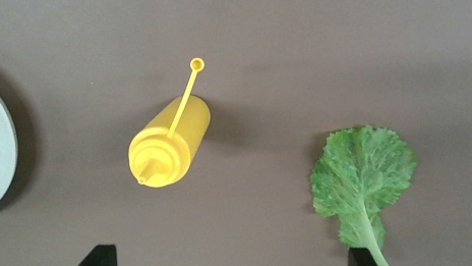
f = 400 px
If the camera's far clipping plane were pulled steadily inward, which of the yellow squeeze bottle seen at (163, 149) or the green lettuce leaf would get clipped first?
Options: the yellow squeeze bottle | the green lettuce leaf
the green lettuce leaf
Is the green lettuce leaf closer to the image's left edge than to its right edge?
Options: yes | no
no
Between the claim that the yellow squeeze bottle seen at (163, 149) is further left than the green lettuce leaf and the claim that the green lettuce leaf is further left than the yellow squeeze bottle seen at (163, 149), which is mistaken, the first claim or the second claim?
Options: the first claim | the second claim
the second claim
